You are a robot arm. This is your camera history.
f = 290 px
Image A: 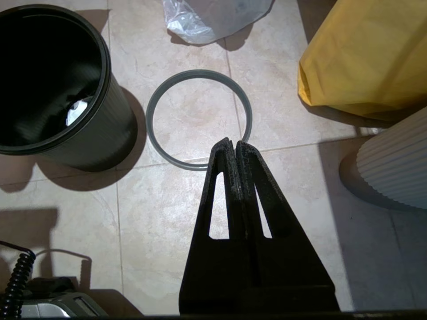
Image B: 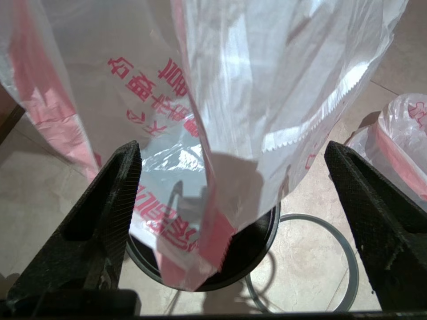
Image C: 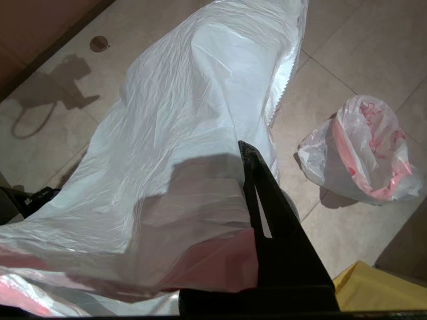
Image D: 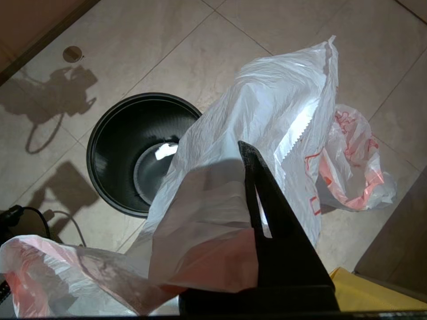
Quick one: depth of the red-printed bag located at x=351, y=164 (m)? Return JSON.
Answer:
{"result_m": 0.58}
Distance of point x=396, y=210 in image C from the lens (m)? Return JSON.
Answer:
{"result_m": 0.78}
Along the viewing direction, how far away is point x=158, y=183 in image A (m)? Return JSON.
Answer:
{"result_m": 0.66}
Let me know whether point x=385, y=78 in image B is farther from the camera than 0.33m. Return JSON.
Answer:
{"result": true}
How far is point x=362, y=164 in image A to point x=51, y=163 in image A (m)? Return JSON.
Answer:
{"result_m": 0.69}
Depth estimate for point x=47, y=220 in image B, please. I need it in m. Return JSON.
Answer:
{"result_m": 0.71}
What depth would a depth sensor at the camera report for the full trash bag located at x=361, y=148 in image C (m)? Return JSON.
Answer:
{"result_m": 0.61}
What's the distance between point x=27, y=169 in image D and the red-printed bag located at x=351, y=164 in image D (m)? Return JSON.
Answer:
{"result_m": 0.85}
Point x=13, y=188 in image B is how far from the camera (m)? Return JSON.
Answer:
{"result_m": 0.73}
